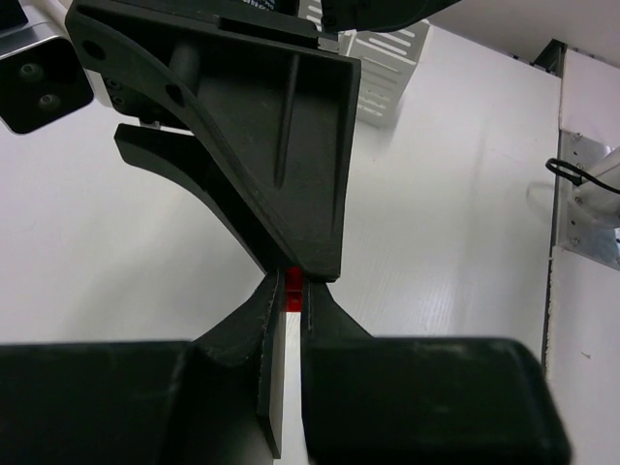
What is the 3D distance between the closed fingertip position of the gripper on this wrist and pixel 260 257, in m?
0.021

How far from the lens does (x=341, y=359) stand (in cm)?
3.3

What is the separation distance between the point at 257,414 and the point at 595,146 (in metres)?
0.656

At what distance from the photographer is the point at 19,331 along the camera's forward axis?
321 millimetres

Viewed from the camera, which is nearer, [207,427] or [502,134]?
[207,427]

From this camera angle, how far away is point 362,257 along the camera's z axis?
40.8 centimetres

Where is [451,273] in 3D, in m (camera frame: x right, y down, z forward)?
(0.152, 0.045, 0.417)

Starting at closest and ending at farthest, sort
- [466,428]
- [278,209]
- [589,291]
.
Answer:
[466,428] → [278,209] → [589,291]

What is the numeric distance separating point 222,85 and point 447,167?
40.2cm

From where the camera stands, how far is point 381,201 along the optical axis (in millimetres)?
444

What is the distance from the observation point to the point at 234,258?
38.2 centimetres

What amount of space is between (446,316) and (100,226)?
1.188ft

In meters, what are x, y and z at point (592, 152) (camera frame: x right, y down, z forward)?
(0.399, -0.115, 0.537)

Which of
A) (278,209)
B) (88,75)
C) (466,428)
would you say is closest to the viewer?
(466,428)

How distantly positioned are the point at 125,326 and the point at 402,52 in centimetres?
43.5

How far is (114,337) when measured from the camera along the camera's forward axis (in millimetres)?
331

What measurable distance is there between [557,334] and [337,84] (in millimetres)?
396

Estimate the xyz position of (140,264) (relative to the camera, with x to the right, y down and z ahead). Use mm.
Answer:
(-166, 31, 363)

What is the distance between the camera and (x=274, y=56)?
137 millimetres

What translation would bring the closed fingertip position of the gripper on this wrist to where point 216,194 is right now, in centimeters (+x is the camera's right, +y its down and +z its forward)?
(-3.7, -3.6, 2.0)

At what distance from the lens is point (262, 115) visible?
14.1 centimetres

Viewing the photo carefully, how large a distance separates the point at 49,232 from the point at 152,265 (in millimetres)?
104

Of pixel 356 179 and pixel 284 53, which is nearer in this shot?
pixel 284 53

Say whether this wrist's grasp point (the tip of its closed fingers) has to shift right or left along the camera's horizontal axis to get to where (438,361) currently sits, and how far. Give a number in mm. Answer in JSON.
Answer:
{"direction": "right", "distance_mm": 18}

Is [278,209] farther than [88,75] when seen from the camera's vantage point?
No

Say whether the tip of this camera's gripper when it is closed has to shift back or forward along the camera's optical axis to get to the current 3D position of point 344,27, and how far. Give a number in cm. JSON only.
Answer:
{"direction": "forward", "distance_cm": 5.4}

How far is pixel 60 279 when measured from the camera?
0.345 meters
